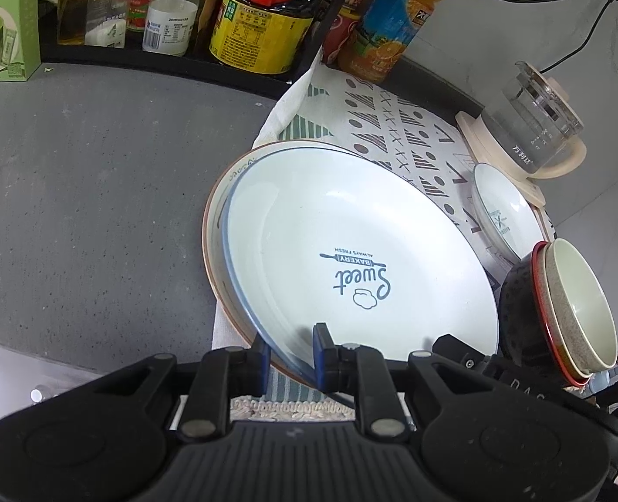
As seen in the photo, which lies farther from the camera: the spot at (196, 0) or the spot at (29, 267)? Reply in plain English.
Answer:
The spot at (196, 0).
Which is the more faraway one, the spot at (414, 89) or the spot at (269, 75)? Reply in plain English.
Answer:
The spot at (414, 89), it's more distant.
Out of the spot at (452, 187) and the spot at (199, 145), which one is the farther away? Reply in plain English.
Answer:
The spot at (452, 187) is the farther one.
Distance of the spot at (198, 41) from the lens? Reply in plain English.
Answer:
About 29.6 centimetres from the camera.
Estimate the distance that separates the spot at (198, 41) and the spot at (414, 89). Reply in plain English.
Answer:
Around 37.0 centimetres.
